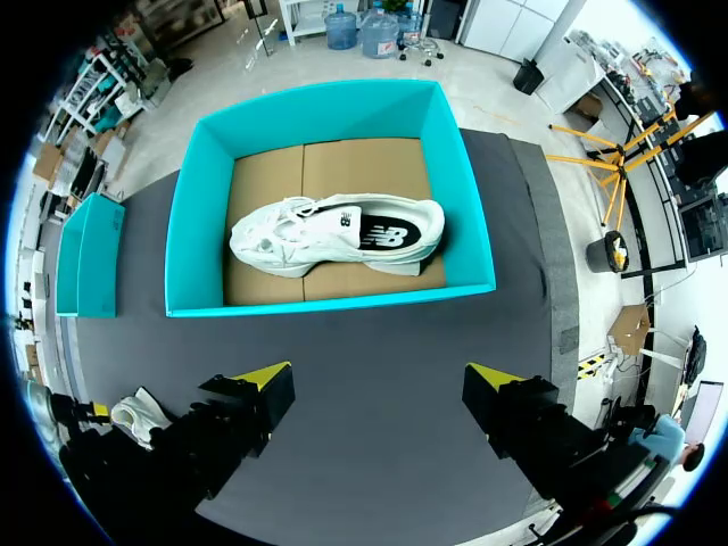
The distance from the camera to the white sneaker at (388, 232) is 30.4 centimetres.
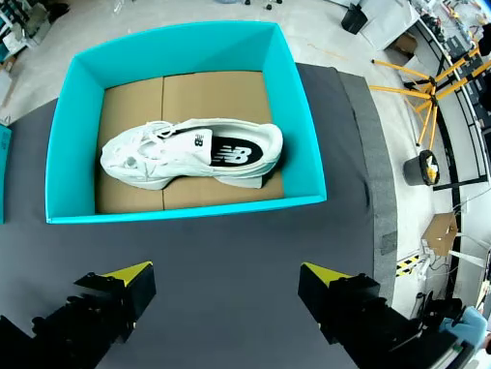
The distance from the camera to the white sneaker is 30.3 centimetres.
